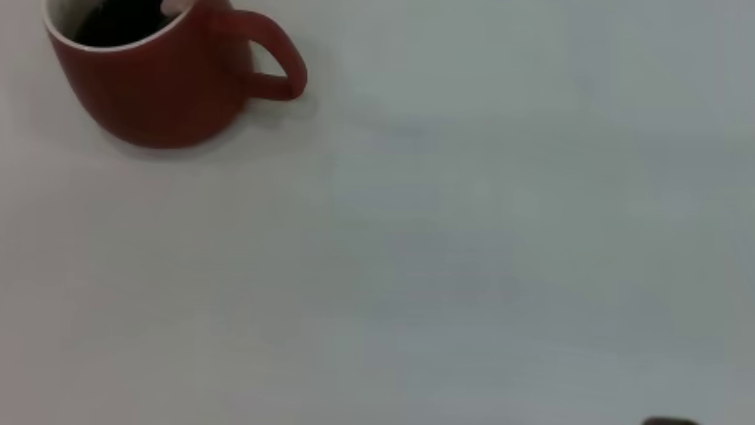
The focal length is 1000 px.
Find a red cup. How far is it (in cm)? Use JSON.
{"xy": [169, 88], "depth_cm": 52.5}
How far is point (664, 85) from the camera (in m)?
0.585
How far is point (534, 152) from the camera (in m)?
0.564
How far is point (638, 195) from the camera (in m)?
0.550
